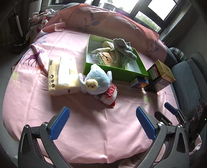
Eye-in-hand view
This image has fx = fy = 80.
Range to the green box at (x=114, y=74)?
about 11.1 inches
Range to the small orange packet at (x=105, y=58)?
about 10.8 inches
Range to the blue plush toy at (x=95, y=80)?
about 6.9 inches
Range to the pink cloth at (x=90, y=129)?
about 7.5 inches
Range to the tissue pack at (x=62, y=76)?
about 7.1 inches
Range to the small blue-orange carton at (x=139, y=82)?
about 11.7 inches
